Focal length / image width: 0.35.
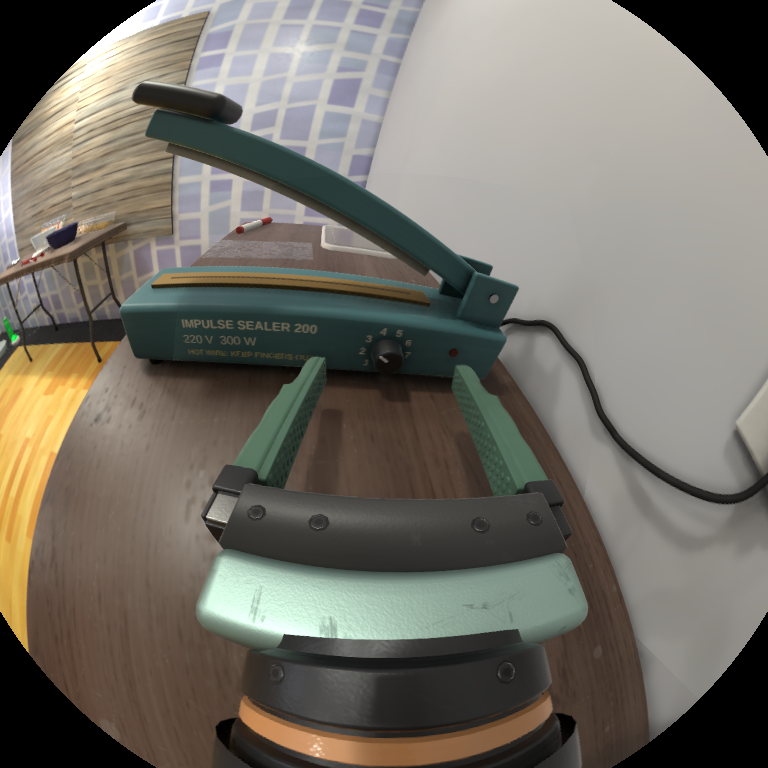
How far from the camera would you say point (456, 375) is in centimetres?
15.9

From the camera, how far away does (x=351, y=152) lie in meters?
1.030

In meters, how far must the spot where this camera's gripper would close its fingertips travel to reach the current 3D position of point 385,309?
0.051

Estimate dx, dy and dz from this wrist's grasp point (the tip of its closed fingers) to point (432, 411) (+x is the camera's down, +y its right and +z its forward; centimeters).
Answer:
(2.9, 3.4, 4.0)

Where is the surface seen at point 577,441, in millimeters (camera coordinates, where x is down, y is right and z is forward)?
(51, 171, 192)

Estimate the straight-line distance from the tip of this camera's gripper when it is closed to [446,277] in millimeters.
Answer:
87

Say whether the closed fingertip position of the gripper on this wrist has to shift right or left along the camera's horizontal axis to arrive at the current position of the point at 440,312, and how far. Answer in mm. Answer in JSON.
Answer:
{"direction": "right", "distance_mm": 41}

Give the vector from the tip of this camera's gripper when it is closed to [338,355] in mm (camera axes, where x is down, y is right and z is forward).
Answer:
(-14, -37, 26)

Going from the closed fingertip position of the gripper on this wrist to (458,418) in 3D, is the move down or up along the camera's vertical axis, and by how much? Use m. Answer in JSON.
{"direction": "down", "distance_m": 0.035}

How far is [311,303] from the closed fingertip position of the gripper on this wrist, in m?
0.071

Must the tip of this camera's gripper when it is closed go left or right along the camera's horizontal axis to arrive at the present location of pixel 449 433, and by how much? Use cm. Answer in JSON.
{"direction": "right", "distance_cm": 4.5}

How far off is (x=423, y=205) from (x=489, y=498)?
62.4cm

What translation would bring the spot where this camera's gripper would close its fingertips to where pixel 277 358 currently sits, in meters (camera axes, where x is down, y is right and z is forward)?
(-0.012, -0.082, 0.018)

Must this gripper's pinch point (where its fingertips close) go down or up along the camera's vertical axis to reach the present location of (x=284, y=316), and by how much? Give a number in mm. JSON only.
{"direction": "up", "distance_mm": 37}

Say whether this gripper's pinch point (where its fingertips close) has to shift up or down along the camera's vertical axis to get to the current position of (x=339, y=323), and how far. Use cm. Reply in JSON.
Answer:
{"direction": "up", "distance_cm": 3.4}

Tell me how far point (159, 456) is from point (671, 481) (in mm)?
321

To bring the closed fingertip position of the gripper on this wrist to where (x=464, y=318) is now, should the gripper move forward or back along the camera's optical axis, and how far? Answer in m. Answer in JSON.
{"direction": "forward", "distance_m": 0.037}

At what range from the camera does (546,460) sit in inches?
7.71

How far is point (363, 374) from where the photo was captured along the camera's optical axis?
0.723 ft

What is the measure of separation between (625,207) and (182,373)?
388 mm
